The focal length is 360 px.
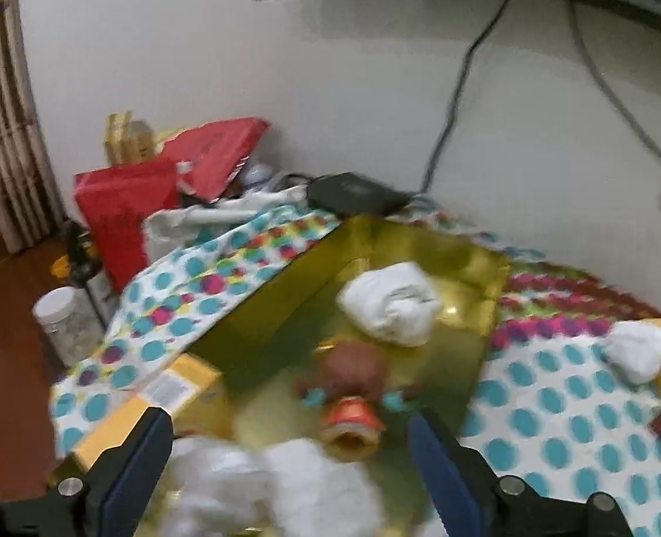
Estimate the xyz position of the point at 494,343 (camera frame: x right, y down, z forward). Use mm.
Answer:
(137, 58, 272)

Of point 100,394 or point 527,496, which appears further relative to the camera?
point 100,394

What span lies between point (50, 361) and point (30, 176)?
7.069 feet

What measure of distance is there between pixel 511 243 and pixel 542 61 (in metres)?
0.23

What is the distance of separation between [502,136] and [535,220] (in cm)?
10.8

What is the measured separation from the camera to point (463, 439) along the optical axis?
0.656 feet

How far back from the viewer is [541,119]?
0.34 metres

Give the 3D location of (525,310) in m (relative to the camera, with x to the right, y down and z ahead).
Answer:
(0.187, 0.034, 0.307)

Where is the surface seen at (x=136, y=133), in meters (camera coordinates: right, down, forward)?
(-0.276, -0.210, 0.450)

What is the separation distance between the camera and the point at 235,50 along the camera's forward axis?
0.55 meters

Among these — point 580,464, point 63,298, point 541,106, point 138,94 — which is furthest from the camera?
point 138,94

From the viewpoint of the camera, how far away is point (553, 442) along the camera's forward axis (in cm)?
19.0

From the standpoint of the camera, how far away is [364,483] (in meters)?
0.15

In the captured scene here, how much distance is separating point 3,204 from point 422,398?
8.749 ft

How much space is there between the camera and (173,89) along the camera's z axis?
0.71 meters

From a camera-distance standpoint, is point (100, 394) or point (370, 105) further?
point (370, 105)

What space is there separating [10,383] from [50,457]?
19.15 inches

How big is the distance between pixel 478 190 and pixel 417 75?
166 mm

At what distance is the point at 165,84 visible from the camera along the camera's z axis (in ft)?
2.36

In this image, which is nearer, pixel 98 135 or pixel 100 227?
pixel 100 227

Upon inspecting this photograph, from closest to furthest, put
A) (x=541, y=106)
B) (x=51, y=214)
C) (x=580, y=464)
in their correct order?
1. (x=580, y=464)
2. (x=541, y=106)
3. (x=51, y=214)

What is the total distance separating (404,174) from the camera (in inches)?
19.36

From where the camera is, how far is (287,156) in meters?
0.60
